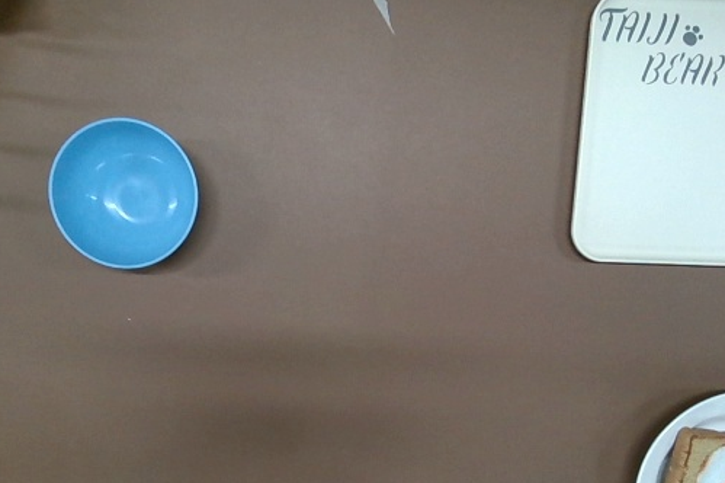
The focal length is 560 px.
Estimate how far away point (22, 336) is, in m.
0.575
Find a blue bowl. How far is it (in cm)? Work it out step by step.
Pixel: (122, 179)
Edges: (123, 118), (123, 268)
Span in the image = 268 - 118 = 150 px
Physical span ≈ 13.5 cm
Distance = focal length * physical span / span in the image = 560 * 13.5 / 150 = 50.4 cm
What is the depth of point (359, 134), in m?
0.557
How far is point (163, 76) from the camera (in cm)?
54.3
